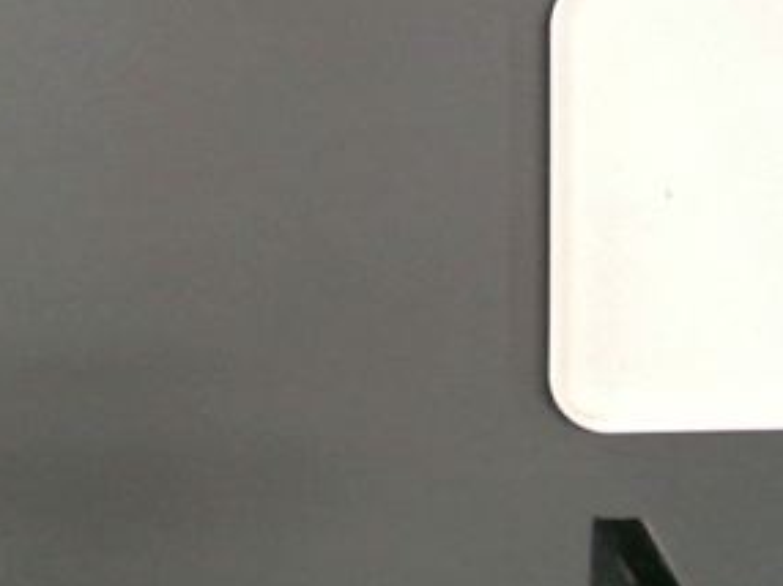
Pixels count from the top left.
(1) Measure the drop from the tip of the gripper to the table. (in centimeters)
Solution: 43.6 cm
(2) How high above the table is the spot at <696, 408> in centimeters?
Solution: 0.0 cm
